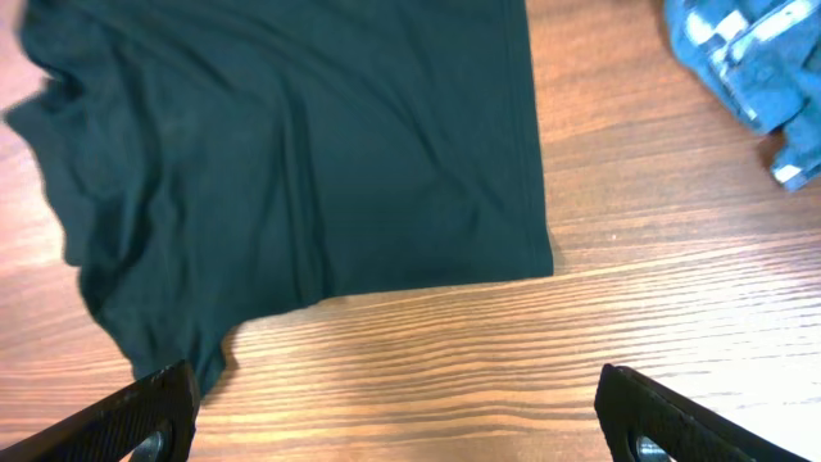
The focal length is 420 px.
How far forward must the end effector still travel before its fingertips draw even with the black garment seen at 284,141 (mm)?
approx. 345 mm

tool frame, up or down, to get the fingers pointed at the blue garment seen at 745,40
up

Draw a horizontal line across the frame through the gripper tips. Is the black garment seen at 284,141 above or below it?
above

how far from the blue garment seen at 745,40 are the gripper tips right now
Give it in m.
approx. 0.372 m

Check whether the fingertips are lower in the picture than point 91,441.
no

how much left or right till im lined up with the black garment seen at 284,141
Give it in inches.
left: 5.0 in

